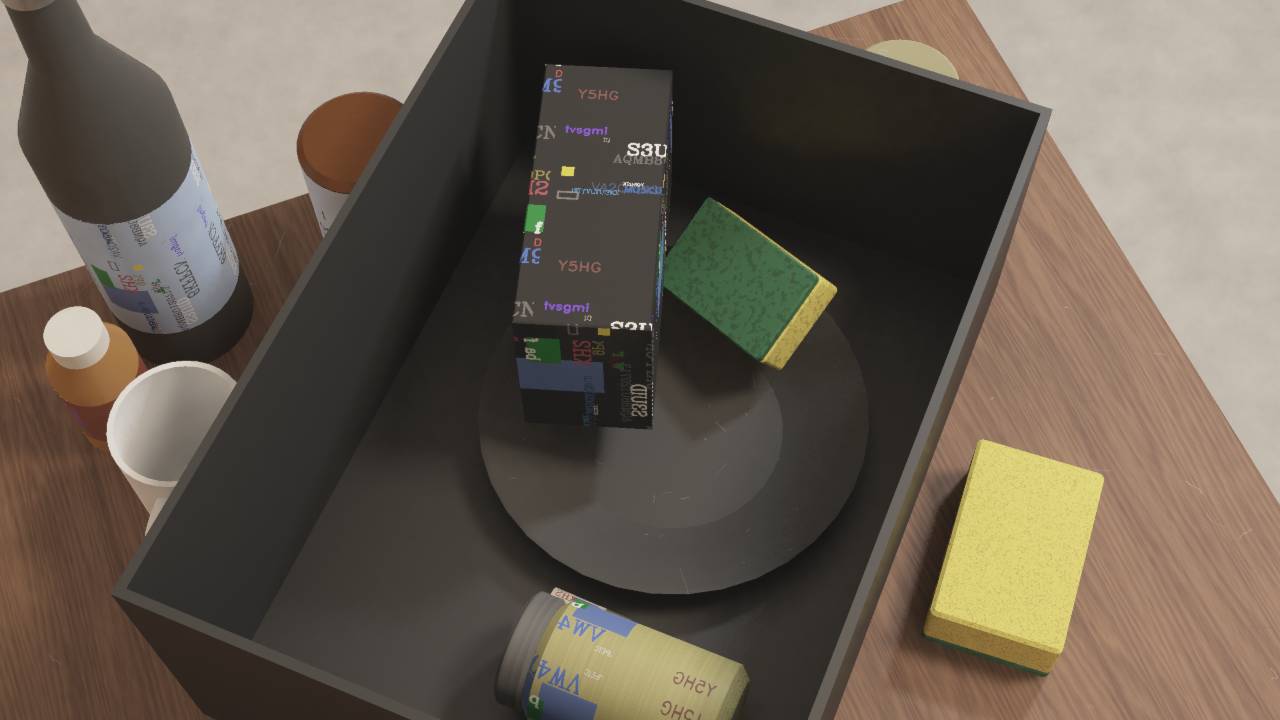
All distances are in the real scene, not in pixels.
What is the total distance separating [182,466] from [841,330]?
37.6cm

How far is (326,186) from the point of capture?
3.004 ft

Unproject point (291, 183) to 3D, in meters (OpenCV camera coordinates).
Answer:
(-0.435, -0.220, 2.189)

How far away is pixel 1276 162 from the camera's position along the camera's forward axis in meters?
2.180

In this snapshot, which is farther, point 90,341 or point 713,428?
point 713,428

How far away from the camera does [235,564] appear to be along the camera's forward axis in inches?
33.94

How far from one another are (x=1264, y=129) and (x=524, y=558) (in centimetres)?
157.4

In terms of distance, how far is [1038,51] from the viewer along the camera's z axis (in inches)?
89.35

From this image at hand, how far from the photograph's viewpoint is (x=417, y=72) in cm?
226.9

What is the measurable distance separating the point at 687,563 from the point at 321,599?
0.195 metres

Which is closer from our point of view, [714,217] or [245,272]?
[714,217]

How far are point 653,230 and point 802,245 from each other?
183 millimetres

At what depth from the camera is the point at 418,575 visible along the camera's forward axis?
0.934 metres

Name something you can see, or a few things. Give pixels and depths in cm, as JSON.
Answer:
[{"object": "bottle", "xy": [89, 367], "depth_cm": 90.8}]

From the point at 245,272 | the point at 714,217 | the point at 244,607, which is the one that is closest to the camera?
the point at 244,607

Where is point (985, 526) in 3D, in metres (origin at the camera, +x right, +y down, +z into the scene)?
(0.178, 0.086, 0.904)

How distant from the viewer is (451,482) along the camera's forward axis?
3.150 feet

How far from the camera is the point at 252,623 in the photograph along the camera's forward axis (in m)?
0.911
